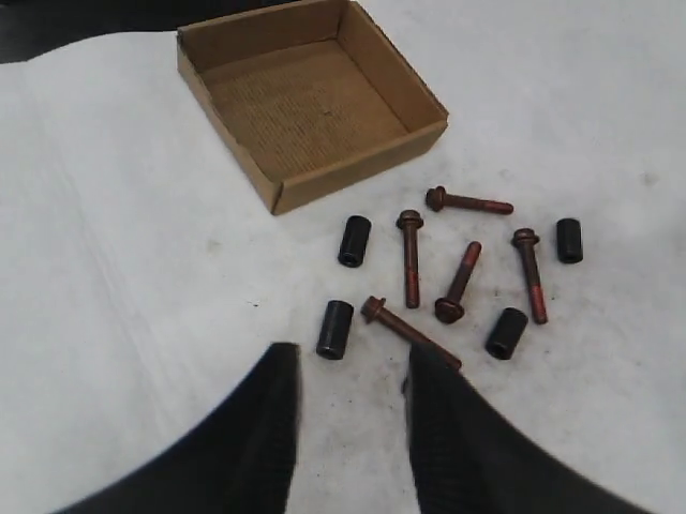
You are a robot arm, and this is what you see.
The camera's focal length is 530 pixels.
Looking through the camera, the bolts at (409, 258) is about 37 centimetres away.
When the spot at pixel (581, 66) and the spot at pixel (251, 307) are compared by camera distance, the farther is the spot at pixel (581, 66).
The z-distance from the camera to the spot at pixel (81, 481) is 26 centimetres.
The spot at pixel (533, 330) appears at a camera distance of 37 centimetres.
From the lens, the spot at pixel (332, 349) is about 31 centimetres away.
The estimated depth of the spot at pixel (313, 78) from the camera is 44 centimetres.
